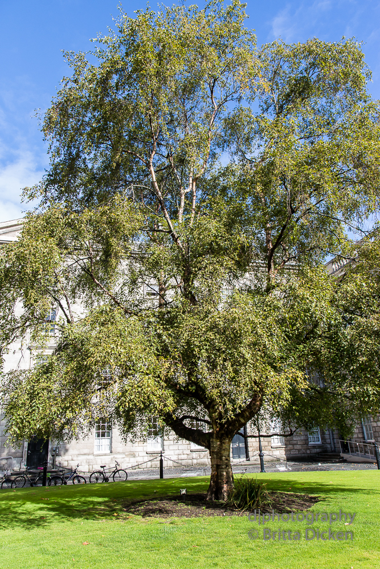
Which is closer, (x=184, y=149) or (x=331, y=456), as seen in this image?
(x=184, y=149)

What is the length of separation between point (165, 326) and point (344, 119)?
8.45 meters

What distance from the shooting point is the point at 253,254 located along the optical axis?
12.3 m

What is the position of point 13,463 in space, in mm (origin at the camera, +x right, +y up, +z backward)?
(-9326, -9492, -21625)

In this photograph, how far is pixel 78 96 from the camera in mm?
12227

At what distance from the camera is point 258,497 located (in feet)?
32.4

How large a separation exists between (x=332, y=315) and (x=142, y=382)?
4538 mm

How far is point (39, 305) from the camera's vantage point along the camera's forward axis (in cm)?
993

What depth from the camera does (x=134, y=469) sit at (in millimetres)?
23125

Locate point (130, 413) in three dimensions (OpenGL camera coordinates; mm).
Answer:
(-1635, -3527, -11156)

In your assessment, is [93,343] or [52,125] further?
[52,125]

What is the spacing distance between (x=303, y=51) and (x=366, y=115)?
3.06m

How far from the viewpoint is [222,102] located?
45.0 feet

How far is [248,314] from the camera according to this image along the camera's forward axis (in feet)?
28.7

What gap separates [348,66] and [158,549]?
1371 cm

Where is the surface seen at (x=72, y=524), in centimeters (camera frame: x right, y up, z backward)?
(-264, -541, -917)

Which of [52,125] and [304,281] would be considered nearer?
[304,281]

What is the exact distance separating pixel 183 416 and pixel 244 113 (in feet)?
32.5

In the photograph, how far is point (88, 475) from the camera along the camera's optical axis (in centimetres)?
2191

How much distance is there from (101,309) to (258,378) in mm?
3884

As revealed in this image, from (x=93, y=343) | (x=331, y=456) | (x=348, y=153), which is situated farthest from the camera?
(x=331, y=456)

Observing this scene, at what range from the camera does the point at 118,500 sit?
40.2 ft

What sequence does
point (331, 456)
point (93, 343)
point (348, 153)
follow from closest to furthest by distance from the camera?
1. point (93, 343)
2. point (348, 153)
3. point (331, 456)
